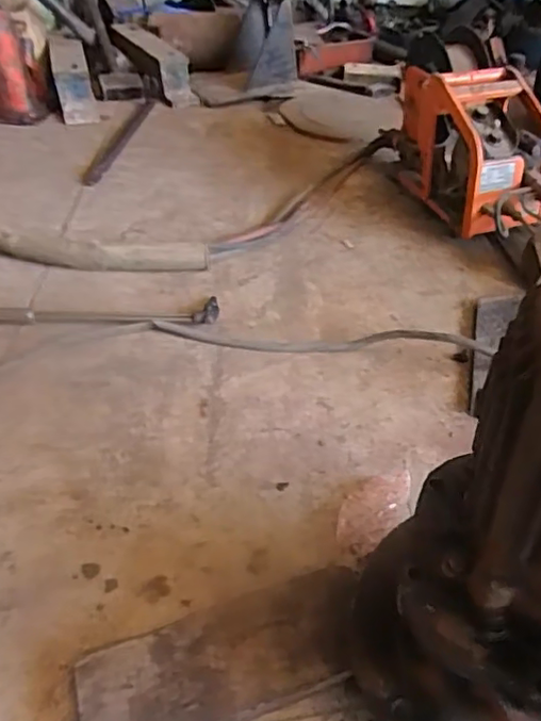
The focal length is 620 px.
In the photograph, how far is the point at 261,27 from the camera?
2.110 meters

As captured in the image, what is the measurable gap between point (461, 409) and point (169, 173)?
3.291 feet

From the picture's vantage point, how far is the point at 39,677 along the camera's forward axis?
2.156 feet

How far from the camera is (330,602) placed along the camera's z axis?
63.1 centimetres

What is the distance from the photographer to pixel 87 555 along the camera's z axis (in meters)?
0.774

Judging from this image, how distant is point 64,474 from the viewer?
87.1cm

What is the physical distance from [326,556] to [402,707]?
247mm

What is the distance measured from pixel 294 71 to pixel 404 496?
1657 mm

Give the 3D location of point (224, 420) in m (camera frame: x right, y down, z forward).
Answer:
(-0.053, 0.098, 0.941)

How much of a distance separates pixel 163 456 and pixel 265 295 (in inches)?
16.78

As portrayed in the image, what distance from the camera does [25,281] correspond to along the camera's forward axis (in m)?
1.263

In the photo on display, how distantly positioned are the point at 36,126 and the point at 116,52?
0.397 m

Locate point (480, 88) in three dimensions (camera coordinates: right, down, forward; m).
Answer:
(0.451, -0.550, 1.268)

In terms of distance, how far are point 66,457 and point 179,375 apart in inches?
8.41

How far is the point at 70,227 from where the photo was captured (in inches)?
54.65

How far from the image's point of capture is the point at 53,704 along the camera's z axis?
63.5 centimetres

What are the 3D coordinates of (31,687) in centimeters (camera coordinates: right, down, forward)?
(-22.6, 33.3, 65.1)

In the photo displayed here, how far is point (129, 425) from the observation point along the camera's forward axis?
37.00 inches
